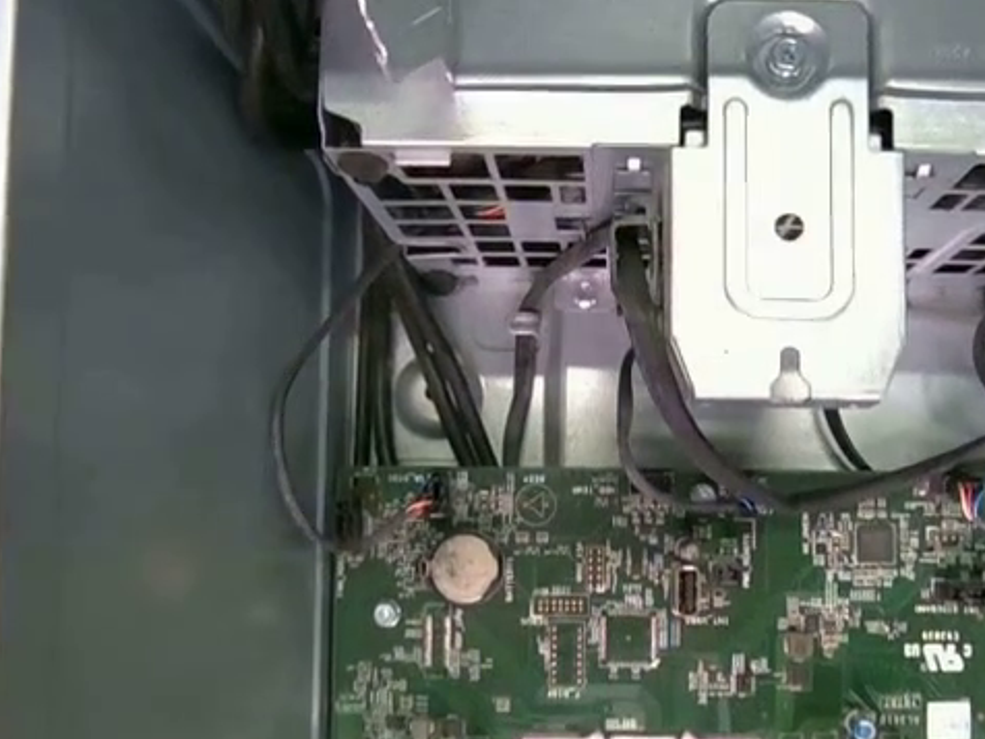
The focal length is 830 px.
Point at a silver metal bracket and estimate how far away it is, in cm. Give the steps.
Pixel: (787, 199)
Edge pixels: (669, 201), (901, 201)
Span in the image = 901 − 669 = 232 px
Actual span ≈ 4.8 cm
Depth = focal length × actual span / span in the image = 830 × 4.8 / 232 = 17.2 cm
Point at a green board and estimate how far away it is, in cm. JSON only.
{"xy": [636, 619], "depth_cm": 24.6}
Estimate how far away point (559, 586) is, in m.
0.247
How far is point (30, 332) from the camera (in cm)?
11.8
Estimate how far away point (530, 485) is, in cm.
24.8
